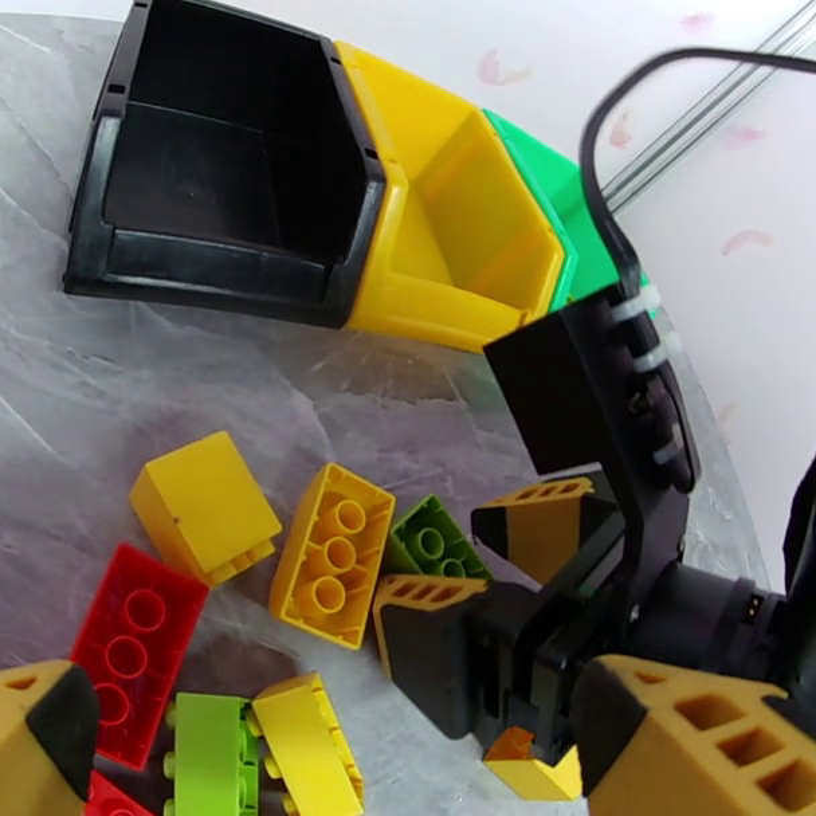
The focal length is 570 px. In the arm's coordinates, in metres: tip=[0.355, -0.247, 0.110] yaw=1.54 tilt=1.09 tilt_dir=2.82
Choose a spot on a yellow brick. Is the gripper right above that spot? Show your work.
Yellow brick: at (312, 757)
Spot straight below the gripper: (223, 703)
Offset right in the picture: about 0.030 m
Offset up in the picture: about -0.016 m
Picture right, in the arm's axes = (cos(yaw), sin(yaw)) = (cos(1.54), sin(1.54)) = (0.031, 1.000)
Picture up, in the arm's axes = (-sin(yaw), cos(yaw)) = (-1.000, 0.031)
Move = offset right * picture right + offset up * picture up = 0.030 * (0.031, 1.000) + (-0.016) * (-1.000, 0.031) = (0.017, 0.030) m
New position = tip + move = (0.355, -0.247) + (0.017, 0.030) = (0.372, -0.217) m
Distance to move = sqrt(0.017^2 + 0.030^2) = 0.034 m
Lined up (within 0.02 m)? 0.034 >= 0.02, so no
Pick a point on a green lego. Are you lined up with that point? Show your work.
Green lego: at (211, 762)
Spot straight below the gripper: (223, 703)
Offset right in the picture: about -0.002 m
Offset up in the picture: about -0.018 m
Picture right, in the arm's axes = (cos(yaw), sin(yaw)) = (cos(1.54), sin(1.54)) = (0.031, 1.000)
Picture up, in the arm's axes = (-sin(yaw), cos(yaw)) = (-1.000, 0.031)
Move = offset right * picture right + offset up * picture up = -0.002 * (0.031, 1.000) + (-0.018) * (-1.000, 0.031) = (0.018, -0.003) m
New position = tip + move = (0.355, -0.247) + (0.018, -0.003) = (0.373, -0.250) m
Distance to move = sqrt(0.018^2 + (-0.003)^2) = 0.018 m
Lined up (within 0.02 m)? 0.018 < 0.02, so yes
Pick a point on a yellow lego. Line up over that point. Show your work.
Yellow lego: at (207, 517)
Spot straight below the gripper: (223, 703)
Offset right in the picture: about -0.008 m
Offset up in the picture: about 0.058 m
Picture right, in the arm's axes = (cos(yaw), sin(yaw)) = (cos(1.54), sin(1.54)) = (0.031, 1.000)
Picture up, in the arm's axes = (-sin(yaw), cos(yaw)) = (-1.000, 0.031)
Move = offset right * picture right + offset up * picture up = -0.008 * (0.031, 1.000) + 0.058 * (-1.000, 0.031) = (-0.058, -0.006) m
New position = tip + move = (0.355, -0.247) + (-0.058, -0.006) = (0.297, -0.253) m
Distance to move = sqrt((-0.058)^2 + (-0.006)^2) = 0.058 m
Lined up already (within 0.02 m)? 0.058 >= 0.02, so no
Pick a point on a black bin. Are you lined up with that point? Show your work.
Black bin: at (232, 180)
Spot straight below the gripper: (223, 703)
Offset right in the picture: about -0.016 m
Offset up in the picture: about 0.256 m
Picture right, in the arm's axes = (cos(yaw), sin(yaw)) = (cos(1.54), sin(1.54)) = (0.031, 1.000)
Picture up, in the arm's axes = (-sin(yaw), cos(yaw)) = (-1.000, 0.031)
Move = offset right * picture right + offset up * picture up = -0.016 * (0.031, 1.000) + 0.256 * (-1.000, 0.031) = (-0.256, -0.008) m
New position = tip + move = (0.355, -0.247) + (-0.256, -0.008) = (0.099, -0.255) m
Distance to move = sqrt((-0.256)^2 + (-0.008)^2) = 0.256 m
Lined up (within 0.02 m)? 0.256 >= 0.02, so no
